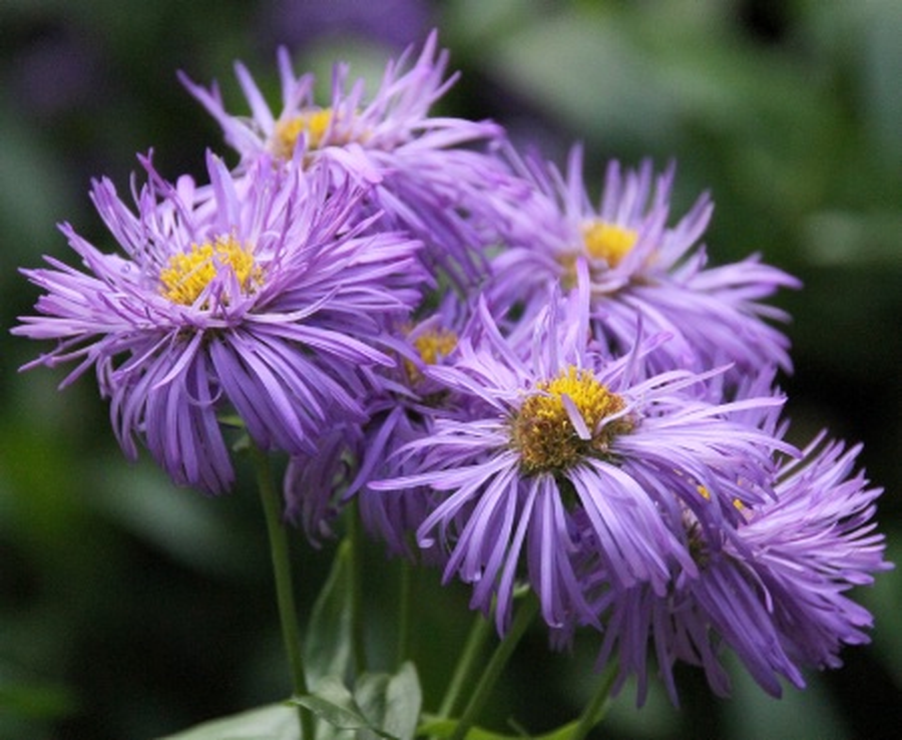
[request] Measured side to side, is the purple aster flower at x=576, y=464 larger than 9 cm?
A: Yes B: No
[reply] B: No
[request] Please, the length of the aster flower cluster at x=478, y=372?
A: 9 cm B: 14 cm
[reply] A: 9 cm
